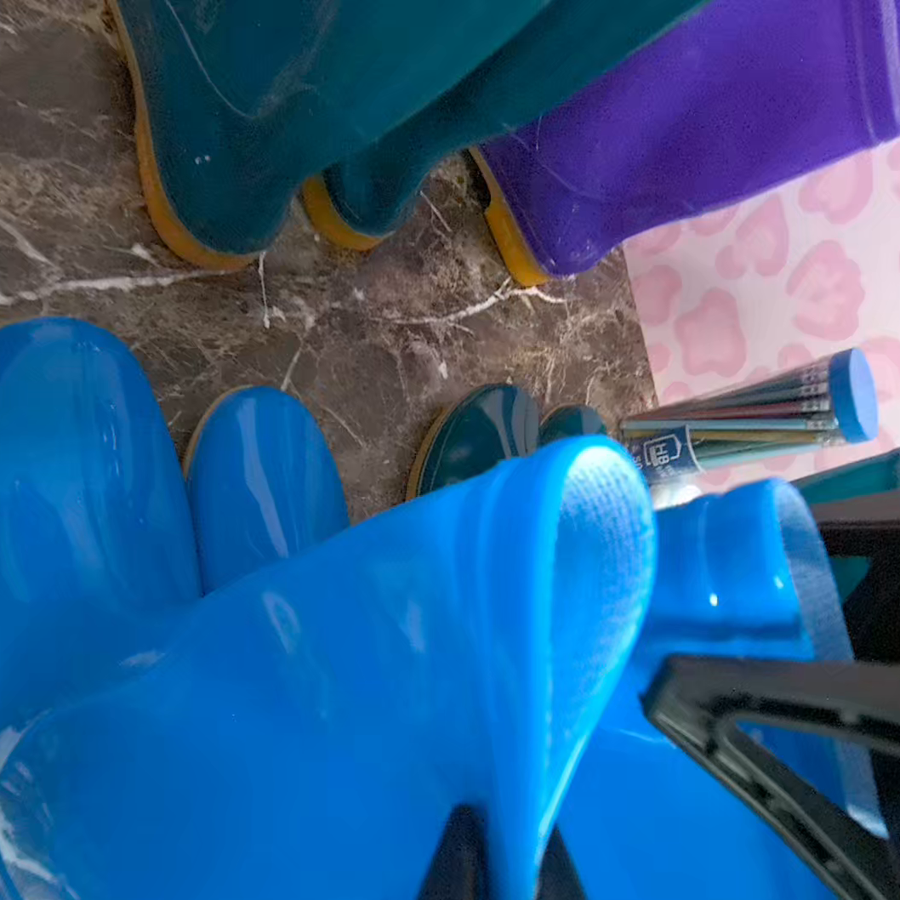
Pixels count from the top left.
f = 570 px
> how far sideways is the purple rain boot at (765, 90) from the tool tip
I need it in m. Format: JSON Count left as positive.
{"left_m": -0.154}
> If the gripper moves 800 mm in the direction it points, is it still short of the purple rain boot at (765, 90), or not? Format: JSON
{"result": false}
